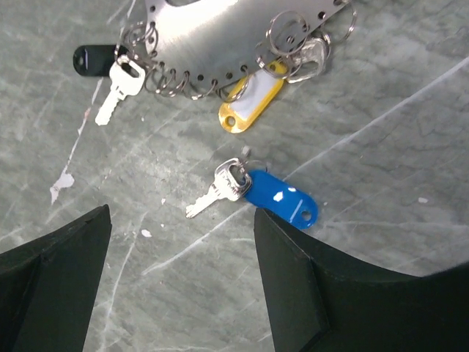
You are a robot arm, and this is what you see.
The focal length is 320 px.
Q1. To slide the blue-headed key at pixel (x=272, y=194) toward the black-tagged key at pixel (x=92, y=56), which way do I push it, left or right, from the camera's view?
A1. left

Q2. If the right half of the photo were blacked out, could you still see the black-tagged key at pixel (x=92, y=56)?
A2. yes

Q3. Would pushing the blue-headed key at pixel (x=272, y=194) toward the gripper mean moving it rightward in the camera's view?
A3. no

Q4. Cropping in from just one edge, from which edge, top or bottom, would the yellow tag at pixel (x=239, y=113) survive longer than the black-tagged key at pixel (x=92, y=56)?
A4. top

